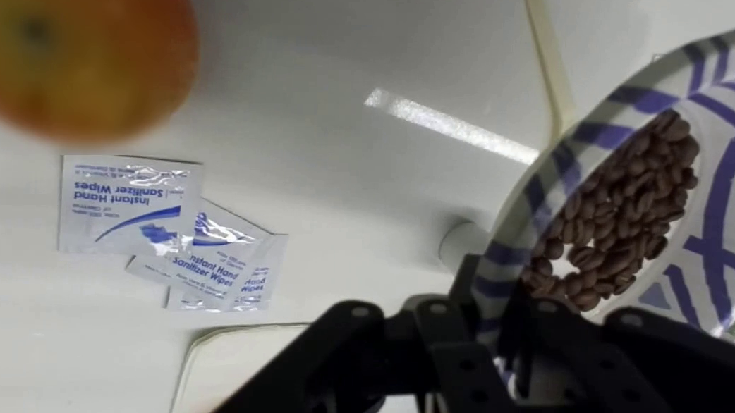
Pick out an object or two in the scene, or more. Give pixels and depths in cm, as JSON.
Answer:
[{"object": "reddish fruit", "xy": [73, 45], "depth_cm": 15.3}, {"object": "patterned bowl", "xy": [722, 201], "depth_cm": 19.4}]

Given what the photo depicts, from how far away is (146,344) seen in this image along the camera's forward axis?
0.283 meters

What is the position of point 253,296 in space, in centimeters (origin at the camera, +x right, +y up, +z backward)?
(-6.5, -5.2, -29.8)

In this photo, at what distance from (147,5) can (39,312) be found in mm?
168

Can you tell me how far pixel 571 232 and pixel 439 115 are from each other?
0.435 feet

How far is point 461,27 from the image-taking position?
273mm

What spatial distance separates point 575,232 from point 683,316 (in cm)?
6.9

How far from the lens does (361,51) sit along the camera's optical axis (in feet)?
0.836

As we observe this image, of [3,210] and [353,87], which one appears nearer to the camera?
[3,210]

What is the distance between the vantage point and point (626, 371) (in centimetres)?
9.3

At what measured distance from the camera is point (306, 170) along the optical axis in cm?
27.3

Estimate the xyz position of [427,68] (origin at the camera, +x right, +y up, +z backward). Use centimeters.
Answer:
(3.2, 7.3, -27.5)

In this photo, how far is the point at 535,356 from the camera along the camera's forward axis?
114 millimetres

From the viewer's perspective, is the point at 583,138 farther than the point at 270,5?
No

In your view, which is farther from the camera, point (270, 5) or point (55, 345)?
point (55, 345)

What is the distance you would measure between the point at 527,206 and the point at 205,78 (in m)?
0.161

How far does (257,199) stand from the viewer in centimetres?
27.0

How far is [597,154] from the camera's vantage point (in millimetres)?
124
